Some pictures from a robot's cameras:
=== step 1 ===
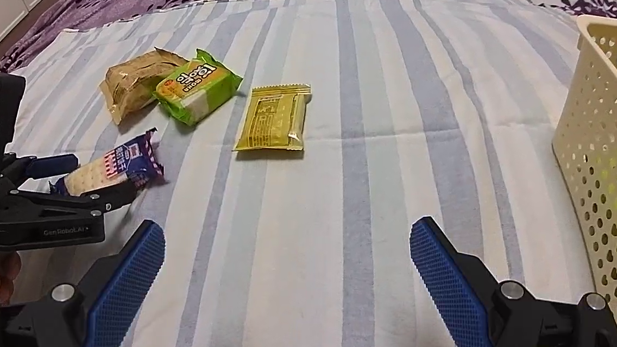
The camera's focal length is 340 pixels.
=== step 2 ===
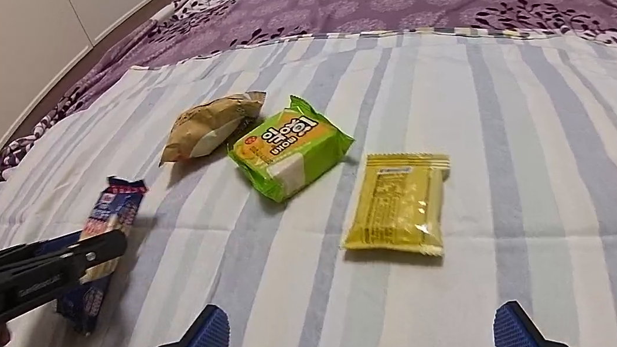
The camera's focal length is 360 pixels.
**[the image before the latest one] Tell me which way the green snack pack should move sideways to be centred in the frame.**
right

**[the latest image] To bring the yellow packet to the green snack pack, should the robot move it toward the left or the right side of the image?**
left

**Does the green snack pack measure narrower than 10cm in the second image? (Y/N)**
Y

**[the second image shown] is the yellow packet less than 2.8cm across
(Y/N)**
N

